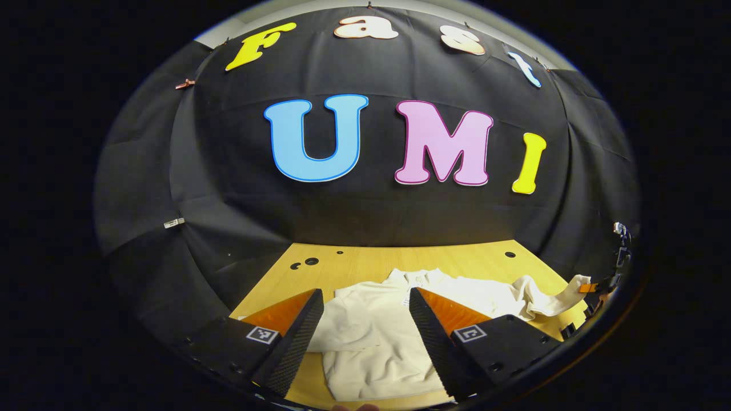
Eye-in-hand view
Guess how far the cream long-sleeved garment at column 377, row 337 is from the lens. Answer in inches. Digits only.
12.8

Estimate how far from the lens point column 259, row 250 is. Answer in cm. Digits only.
71.8

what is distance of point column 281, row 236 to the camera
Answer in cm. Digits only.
73.0

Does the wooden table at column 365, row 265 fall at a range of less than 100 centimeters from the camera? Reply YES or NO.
YES

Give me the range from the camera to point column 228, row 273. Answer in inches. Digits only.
23.8

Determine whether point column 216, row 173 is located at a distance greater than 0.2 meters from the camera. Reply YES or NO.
YES

